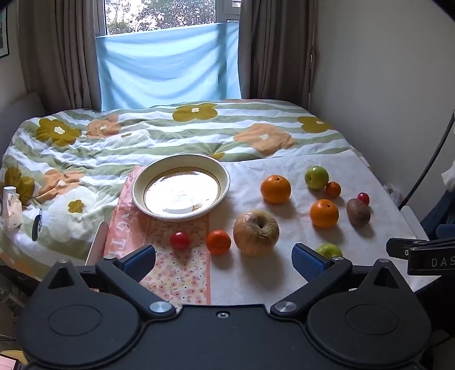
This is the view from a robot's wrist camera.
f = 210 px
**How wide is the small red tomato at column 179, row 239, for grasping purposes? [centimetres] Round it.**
Around 3 centimetres.

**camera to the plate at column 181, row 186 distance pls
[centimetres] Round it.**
Around 45 centimetres.

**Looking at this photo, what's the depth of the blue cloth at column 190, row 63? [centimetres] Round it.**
Around 138 centimetres.

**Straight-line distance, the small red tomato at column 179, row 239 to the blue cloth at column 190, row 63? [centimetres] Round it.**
Around 152 centimetres.

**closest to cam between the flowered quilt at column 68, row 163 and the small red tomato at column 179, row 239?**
The small red tomato.

